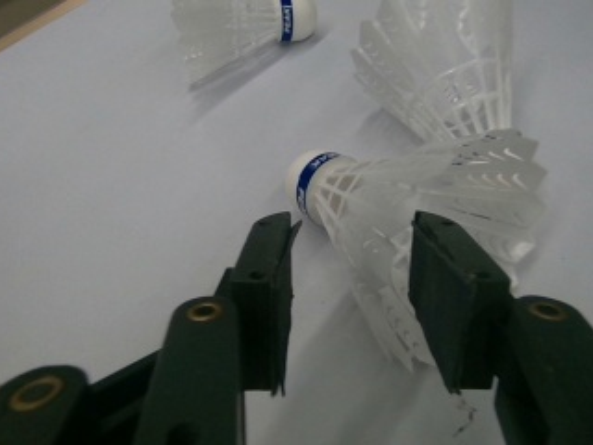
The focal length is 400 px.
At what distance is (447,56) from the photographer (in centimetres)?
12.3

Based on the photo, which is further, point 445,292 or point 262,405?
point 262,405

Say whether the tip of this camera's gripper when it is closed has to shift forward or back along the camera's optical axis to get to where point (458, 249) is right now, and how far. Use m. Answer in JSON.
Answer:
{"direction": "back", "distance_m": 0.034}

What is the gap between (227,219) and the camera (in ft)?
0.55

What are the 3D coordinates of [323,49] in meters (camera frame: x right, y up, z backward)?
(0.015, 0.097, -0.225)

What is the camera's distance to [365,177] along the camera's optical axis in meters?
0.10

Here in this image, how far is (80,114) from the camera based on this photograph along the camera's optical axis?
241 millimetres

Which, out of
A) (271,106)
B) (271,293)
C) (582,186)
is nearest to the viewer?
(271,293)

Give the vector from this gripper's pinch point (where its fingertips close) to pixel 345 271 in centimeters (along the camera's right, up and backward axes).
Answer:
(0.3, -1.0, -2.8)

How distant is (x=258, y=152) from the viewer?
0.615ft

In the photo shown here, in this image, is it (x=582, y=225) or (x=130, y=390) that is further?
(x=582, y=225)

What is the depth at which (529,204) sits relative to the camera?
10.6 cm

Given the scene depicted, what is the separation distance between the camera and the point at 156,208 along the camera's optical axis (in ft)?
0.59

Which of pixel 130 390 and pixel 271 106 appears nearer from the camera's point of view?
pixel 130 390

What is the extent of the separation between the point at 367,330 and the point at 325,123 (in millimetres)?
105

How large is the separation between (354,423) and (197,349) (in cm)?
7.2

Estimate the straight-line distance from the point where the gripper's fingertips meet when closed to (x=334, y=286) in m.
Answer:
0.03

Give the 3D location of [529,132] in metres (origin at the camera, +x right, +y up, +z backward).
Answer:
(0.094, 0.036, -0.158)

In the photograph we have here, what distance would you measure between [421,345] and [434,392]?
1.7cm

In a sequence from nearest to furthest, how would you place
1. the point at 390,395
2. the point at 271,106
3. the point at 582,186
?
the point at 390,395 < the point at 582,186 < the point at 271,106

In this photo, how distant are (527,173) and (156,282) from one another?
0.13 meters

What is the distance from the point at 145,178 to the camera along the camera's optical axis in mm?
194

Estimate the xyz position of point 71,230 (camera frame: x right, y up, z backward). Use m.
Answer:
(-0.102, -0.004, -0.185)

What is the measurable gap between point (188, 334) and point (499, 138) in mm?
85

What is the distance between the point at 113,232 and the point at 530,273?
0.16 metres

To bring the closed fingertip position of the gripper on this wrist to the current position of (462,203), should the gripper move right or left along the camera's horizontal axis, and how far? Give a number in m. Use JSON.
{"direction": "right", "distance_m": 0.032}

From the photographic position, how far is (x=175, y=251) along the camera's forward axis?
165mm
